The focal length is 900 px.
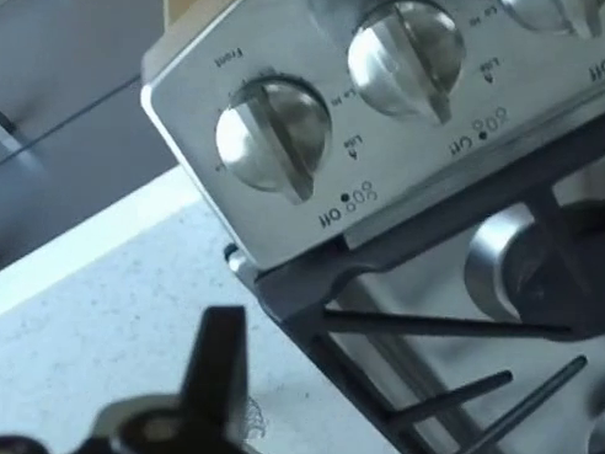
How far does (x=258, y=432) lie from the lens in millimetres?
558

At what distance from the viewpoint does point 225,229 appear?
0.42 m

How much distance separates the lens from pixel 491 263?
1.709ft

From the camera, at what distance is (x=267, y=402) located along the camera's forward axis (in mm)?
545

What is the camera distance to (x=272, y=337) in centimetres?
50.4

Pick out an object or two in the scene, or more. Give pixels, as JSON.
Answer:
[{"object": "black-grated steel cooktop", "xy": [410, 283]}]

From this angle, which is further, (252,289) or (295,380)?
(295,380)

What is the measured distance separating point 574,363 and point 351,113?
0.706 ft

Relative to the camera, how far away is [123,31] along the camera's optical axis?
0.65 metres

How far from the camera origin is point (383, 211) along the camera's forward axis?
428mm

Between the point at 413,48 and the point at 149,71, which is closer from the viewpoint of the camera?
the point at 413,48

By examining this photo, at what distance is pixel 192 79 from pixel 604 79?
0.18 metres

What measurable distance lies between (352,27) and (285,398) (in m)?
0.25

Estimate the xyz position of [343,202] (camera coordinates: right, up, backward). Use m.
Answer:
(0.019, 0.011, -0.417)

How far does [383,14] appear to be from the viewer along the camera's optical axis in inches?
14.84

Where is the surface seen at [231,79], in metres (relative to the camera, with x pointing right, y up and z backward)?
(-0.031, 0.065, -0.397)

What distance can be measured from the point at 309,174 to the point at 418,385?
0.562ft

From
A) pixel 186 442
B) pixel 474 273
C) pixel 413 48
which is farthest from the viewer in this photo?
pixel 474 273
